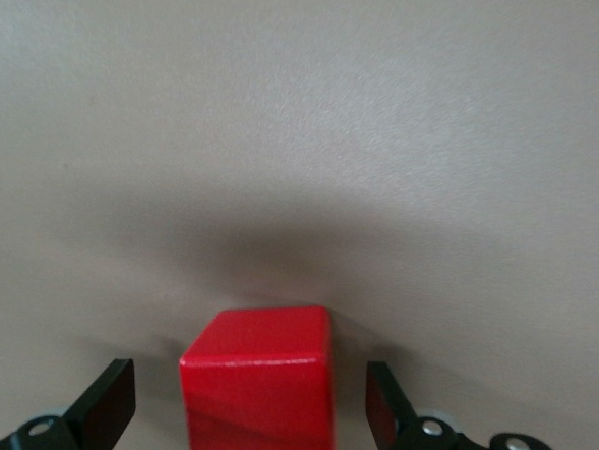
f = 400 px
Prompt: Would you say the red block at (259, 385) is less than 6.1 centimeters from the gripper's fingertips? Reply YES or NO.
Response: YES

